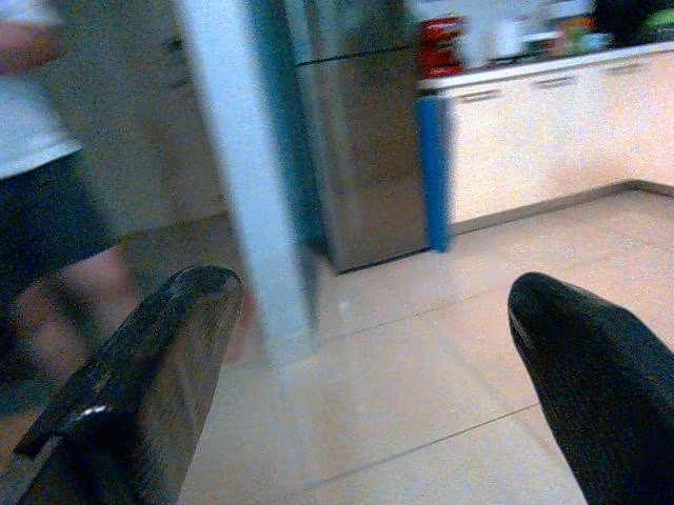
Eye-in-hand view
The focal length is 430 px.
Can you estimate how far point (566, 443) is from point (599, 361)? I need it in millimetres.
Around 22 mm.
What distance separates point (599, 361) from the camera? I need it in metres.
0.068 m or so.
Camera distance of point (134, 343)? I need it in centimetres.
It's 6.7 cm away.
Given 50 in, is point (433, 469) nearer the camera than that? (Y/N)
Y.
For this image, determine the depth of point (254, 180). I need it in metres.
I'd say 1.072 m.
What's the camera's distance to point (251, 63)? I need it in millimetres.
975 mm, roughly.
